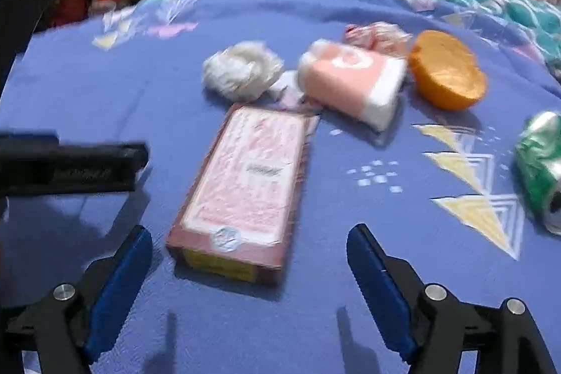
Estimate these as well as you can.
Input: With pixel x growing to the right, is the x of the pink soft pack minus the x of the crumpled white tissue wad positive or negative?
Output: Positive
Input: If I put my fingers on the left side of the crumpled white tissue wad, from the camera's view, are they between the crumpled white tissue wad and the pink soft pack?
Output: No
